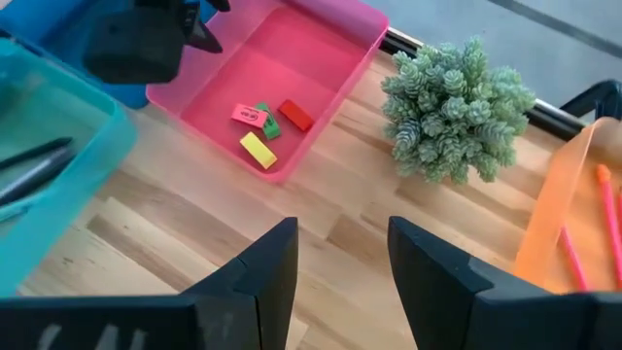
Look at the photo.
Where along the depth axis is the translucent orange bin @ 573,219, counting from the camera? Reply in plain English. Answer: It's 0.386 m away.
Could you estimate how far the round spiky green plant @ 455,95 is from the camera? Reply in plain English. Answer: Roughly 0.289 m.
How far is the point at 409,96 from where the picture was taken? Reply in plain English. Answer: Somewhere near 0.312 m.
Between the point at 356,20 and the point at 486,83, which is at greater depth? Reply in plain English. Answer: I think the point at 356,20.
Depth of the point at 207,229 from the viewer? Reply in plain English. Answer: The point at 207,229 sits about 0.370 m away.
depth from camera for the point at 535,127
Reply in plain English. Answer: Looks like 0.426 m.
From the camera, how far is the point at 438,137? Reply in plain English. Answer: 0.296 m, roughly.
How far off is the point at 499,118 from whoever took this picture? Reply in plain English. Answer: Roughly 0.286 m.
